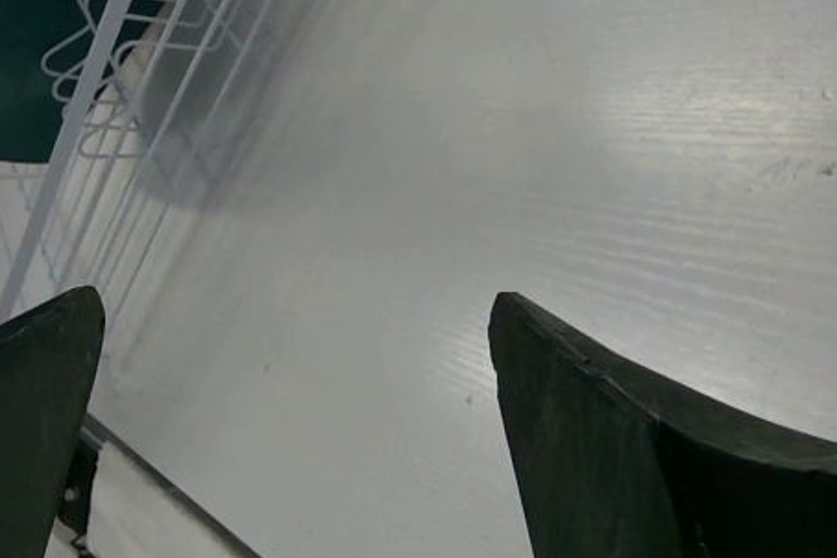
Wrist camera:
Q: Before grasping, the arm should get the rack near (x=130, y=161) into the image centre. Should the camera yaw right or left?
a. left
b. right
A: a
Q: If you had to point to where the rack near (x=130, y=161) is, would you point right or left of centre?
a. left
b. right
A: a
